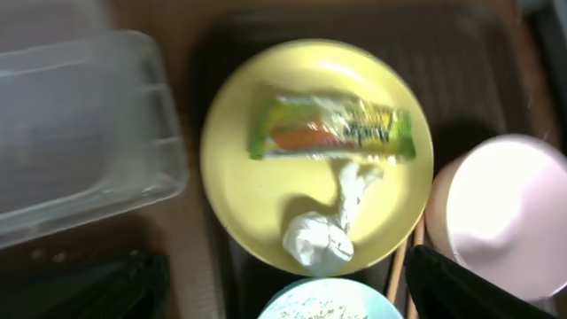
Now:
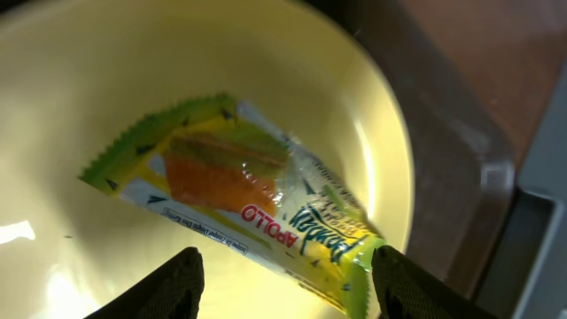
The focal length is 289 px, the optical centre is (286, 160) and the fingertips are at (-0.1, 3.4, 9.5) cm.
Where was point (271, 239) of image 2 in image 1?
[341, 148]
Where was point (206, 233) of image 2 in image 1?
[311, 157]
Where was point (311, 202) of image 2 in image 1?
[345, 119]
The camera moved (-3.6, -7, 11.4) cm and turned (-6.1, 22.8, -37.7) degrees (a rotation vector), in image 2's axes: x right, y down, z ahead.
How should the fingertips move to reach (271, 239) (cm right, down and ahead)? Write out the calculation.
Match in image 1: (341, 148)
Lens distortion: small
Without the rotation = (341, 148) rotated by (6.1, -22.8, 37.7) degrees = (239, 118)
Disparity in y = 118 - 239 = -121 px
Pixels from centre = 118 - 160 = -42 px
Depth = (focal length * move down - pixels from centre * move ahead) / disparity = (289 * (-7) - (-42) * 11.4) / (-121) = (-2023 - (-478.8)) / (-121) = -1544.2 / (-121) = 12.8 cm
Right of the camera = (x - centre x) * depth / focal length = (271 - 286) * 12.8 / 289 = -0.7 cm
Down from the camera = (y - centre y) * depth / focal length = (239 - 160) * 12.8 / 289 = 3.5 cm
Offset = (right, down, depth) - fingertips = (-0.7, 3.5, 12.8) - (-0.1, 3.4, 9.5) = (-0.6, 0.1, 3.3) cm
Between the fingers? no
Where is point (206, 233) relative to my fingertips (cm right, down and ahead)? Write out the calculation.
Match in image 1: (311, 157)
Lens distortion: small
Without the rotation = (311, 157) rotated by (6.1, -22.8, 37.7) degrees = (208, 106)
Disparity in y = 106 - 233 = -127 px
Pixels from centre = 106 - 160 = -54 px
Depth = (focal length * move down - pixels from centre * move ahead) / disparity = (289 * (-7) - (-54) * 11.4) / (-127) = (-2023 - (-615.6)) / (-127) = -1407.4 / (-127) = 11.1 cm
Right of the camera = (x - centre x) * depth / focal length = (206 - 286) * 11.1 / 289 = -3.1 cm
Down from the camera = (y - centre y) * depth / focal length = (233 - 160) * 11.1 / 289 = 2.8 cm
Offset = (right, down, depth) - fingertips = (-3.1, 2.8, 11.1) - (-0.1, 3.4, 9.5) = (-3.0, -0.6, 1.6) cm
Between the fingers? no
